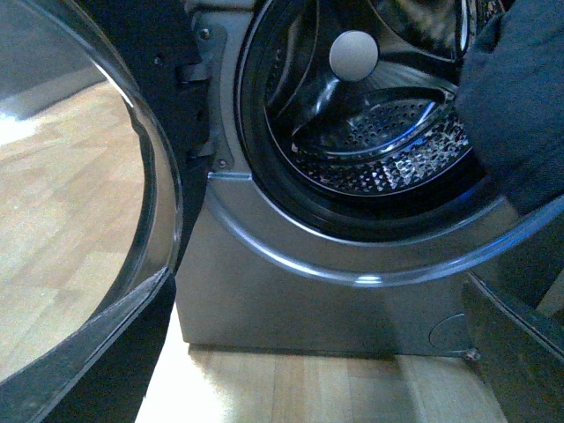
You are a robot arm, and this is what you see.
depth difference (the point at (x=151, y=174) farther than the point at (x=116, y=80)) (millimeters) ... 86
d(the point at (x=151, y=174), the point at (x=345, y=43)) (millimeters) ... 588
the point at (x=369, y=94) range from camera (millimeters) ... 806
